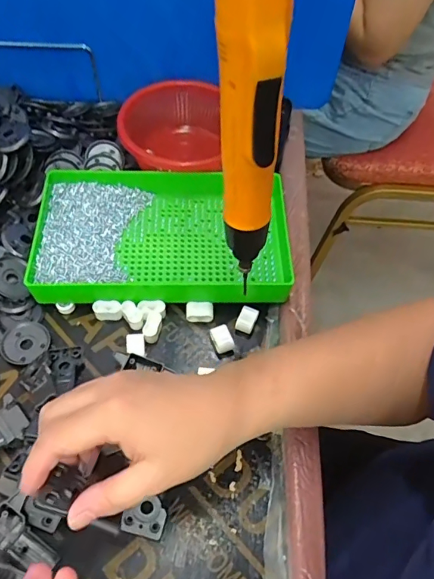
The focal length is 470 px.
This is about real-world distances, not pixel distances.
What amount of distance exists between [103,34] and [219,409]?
50.1 cm

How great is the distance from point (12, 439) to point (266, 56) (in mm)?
330

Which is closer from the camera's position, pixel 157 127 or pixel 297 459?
pixel 297 459

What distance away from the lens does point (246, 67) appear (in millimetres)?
240

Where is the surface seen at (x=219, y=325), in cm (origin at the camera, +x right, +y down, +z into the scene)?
(0.2, 3.6, 45.2)

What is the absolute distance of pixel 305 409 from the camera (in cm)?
32.2

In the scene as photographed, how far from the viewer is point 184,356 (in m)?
0.434

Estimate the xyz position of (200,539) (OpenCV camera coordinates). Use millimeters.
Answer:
(-13, 191, 341)

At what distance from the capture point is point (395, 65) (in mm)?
886

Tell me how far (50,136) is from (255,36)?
1.242 ft

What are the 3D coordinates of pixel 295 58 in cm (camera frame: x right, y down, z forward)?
(14.2, -40.8, 88.8)

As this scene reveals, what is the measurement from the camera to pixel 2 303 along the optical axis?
17.54 inches

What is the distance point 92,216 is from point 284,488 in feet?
1.059

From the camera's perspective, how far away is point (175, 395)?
0.279m

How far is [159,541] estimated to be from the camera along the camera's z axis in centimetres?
33.8

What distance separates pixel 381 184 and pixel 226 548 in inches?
34.00

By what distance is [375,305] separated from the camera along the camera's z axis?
1.401m

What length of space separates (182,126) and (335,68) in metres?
0.438

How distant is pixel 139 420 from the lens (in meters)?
0.269

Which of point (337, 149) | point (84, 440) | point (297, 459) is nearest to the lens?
point (84, 440)

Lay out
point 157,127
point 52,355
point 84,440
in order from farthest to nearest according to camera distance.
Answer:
point 157,127 > point 52,355 > point 84,440

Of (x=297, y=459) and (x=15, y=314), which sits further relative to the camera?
(x=15, y=314)

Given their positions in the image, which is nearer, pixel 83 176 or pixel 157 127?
pixel 83 176
